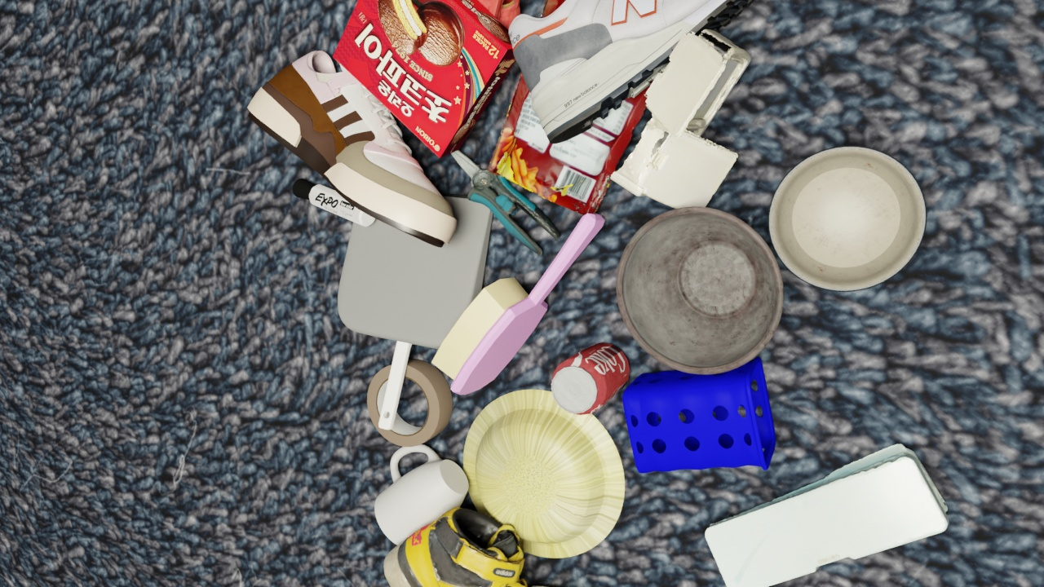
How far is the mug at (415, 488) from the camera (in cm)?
82.8
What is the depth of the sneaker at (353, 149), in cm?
77.1
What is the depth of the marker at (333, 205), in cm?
83.3
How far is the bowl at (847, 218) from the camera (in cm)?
62.0
